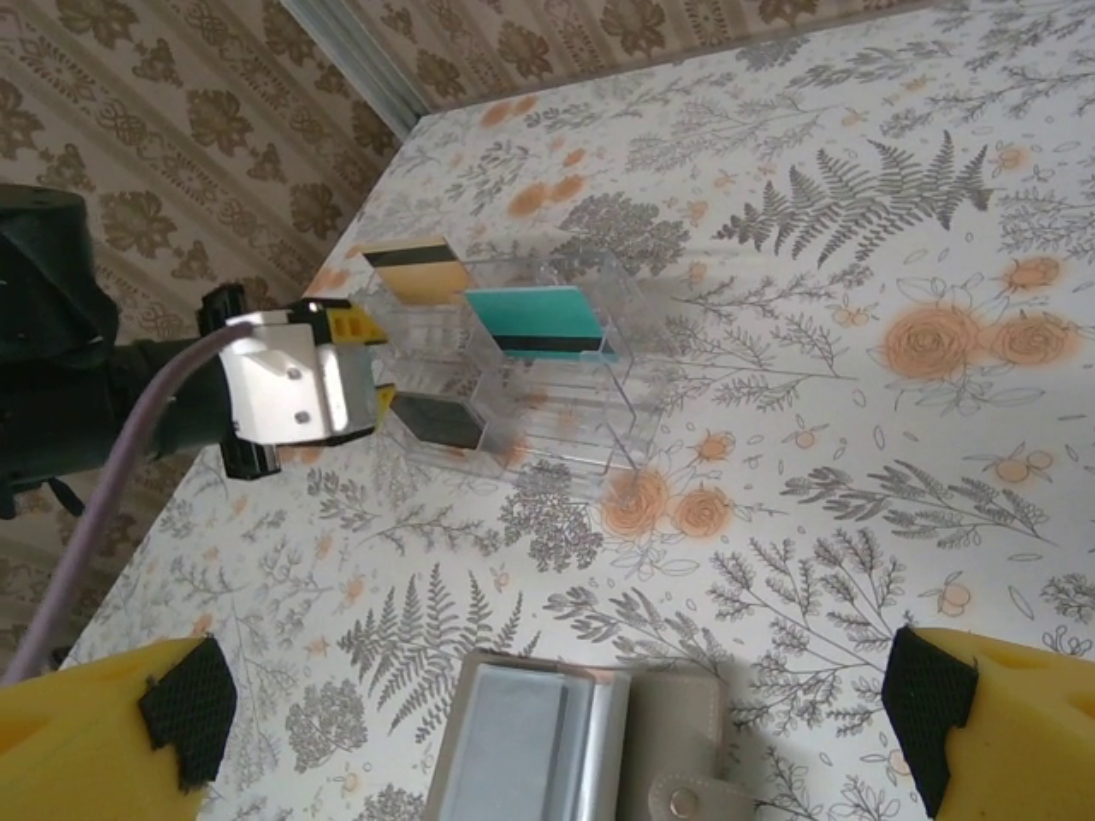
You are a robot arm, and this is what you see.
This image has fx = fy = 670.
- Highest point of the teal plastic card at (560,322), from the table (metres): 0.095
